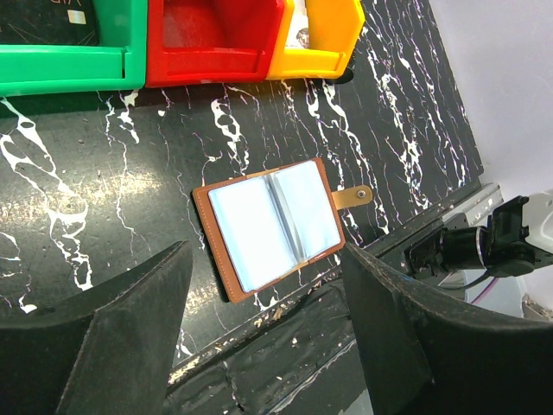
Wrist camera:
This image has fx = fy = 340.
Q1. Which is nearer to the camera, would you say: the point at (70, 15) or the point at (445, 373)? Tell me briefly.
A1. Should be the point at (445, 373).

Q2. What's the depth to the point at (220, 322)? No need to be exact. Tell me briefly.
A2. About 29 cm.

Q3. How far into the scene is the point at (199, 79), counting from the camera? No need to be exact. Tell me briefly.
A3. Approximately 27 cm.

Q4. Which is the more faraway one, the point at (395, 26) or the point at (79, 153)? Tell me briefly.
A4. It would be the point at (395, 26).

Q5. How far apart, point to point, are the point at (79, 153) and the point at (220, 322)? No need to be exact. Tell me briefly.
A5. They're about 17 cm apart.

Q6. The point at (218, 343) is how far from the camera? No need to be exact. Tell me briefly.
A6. 28 cm.

